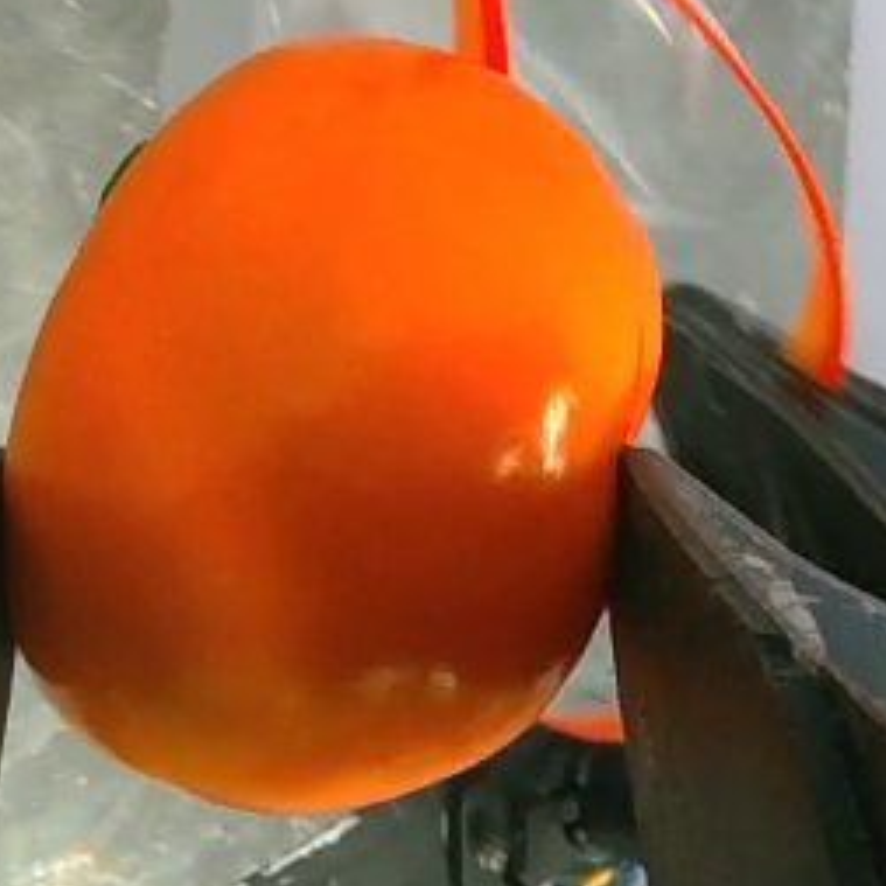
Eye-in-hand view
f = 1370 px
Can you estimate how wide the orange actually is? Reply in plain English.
For the orange, the width is 5.7 cm.
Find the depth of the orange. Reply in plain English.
From the look of it, the orange is 12.0 cm from the camera.
